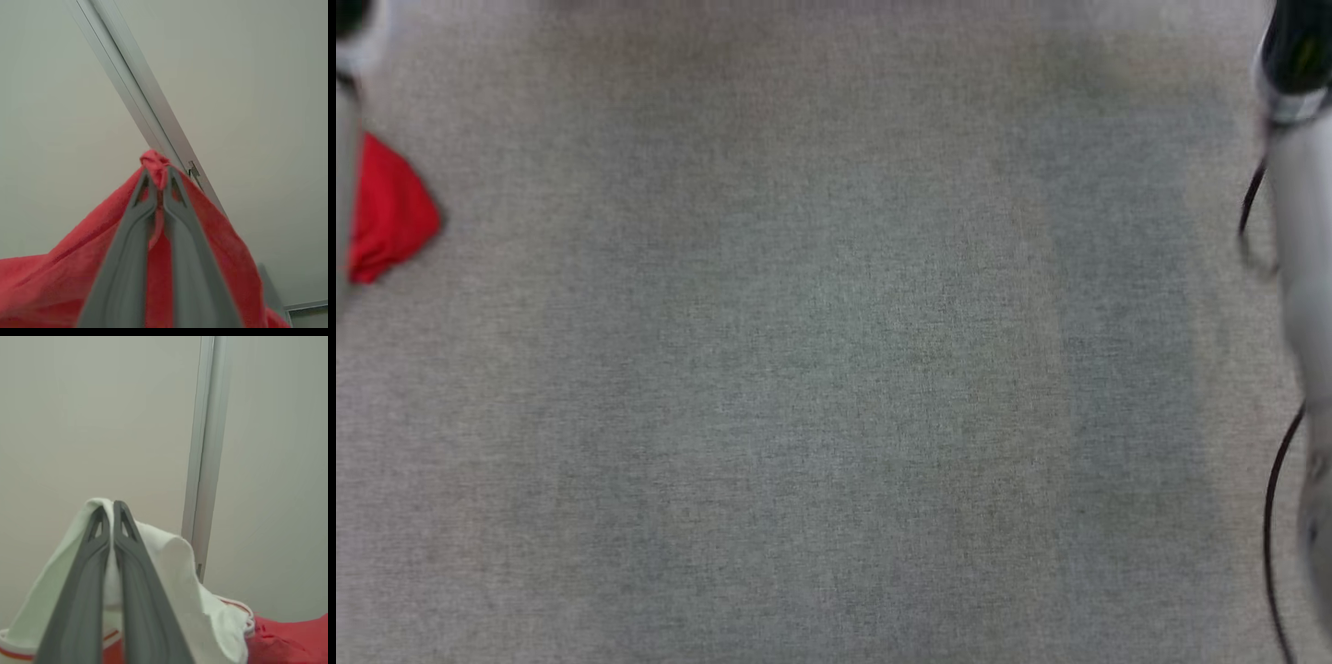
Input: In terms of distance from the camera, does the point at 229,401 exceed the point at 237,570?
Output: nope
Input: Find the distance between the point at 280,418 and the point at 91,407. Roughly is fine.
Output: 0.40 m
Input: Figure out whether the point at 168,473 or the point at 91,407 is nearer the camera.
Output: the point at 91,407
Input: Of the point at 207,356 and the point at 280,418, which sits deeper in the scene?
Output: the point at 280,418
